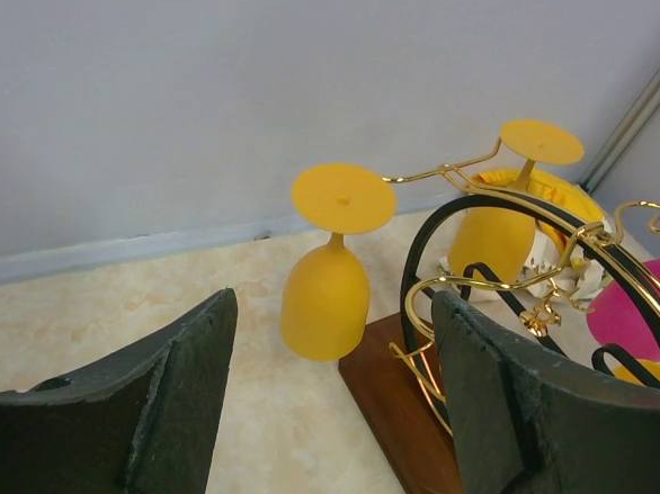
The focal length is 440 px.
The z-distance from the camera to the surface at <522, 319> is 13 in.
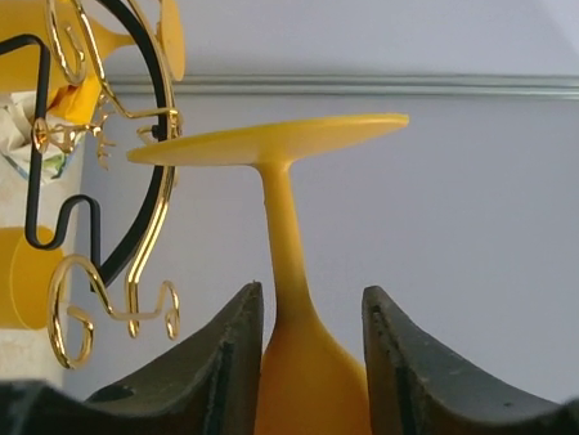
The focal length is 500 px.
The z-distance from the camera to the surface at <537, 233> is 34 in.
